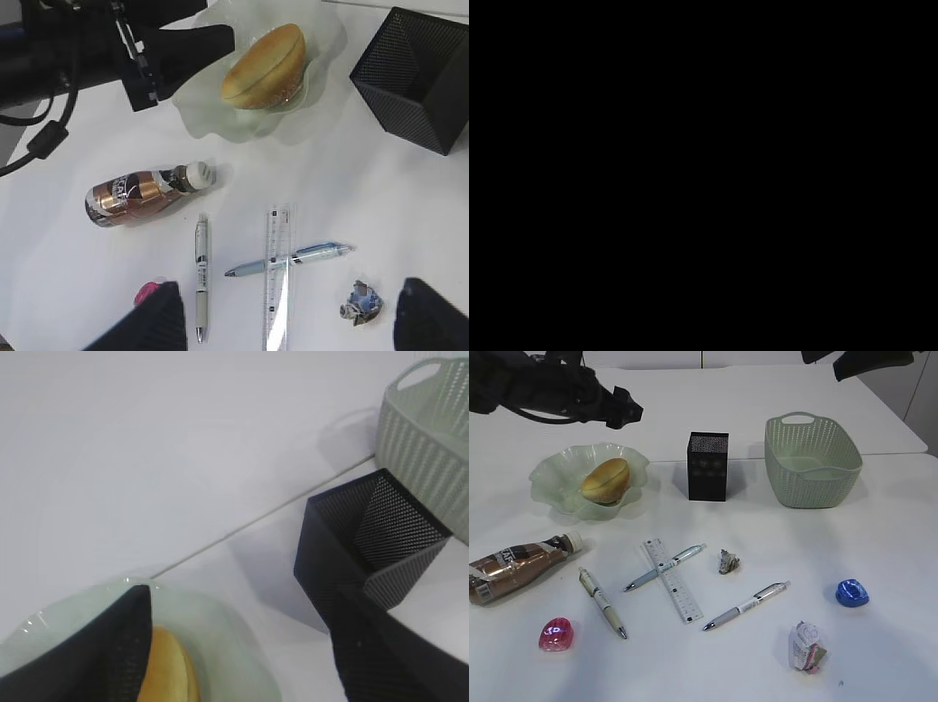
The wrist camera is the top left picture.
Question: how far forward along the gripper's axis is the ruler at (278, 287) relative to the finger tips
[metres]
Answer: The ruler at (278, 287) is 0.286 m ahead.

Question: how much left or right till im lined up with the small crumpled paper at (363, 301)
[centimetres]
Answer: It's 7.5 cm right.

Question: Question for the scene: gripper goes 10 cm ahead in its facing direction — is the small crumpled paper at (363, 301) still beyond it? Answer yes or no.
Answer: Yes

